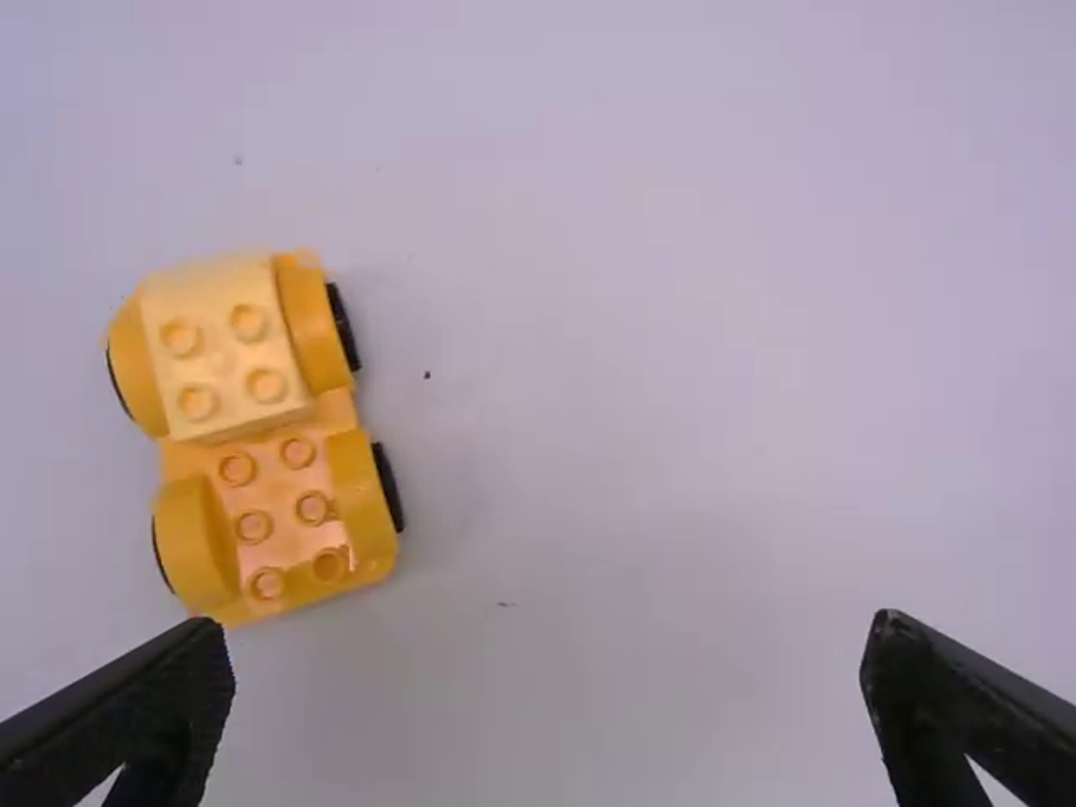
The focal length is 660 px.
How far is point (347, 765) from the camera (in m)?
0.187
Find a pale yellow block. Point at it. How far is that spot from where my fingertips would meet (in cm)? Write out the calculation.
Where the fingertips would meet: pixel (544, 653), depth ≈ 9.5 cm
Pale yellow block: pixel (226, 369), depth ≈ 15.8 cm
Forward = object depth - fingertip depth = 15.8 - 9.5 = 6.3 cm
Right of the fingertips ≈ -7.6 cm
Down from the fingertips ≈ -4.5 cm
Straight-line distance = √(forward² + right² + down²) = √(6.3² + (-7.6)² + (-4.5)²) = 10.8 cm
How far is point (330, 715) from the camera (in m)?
0.188
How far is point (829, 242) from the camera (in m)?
0.236
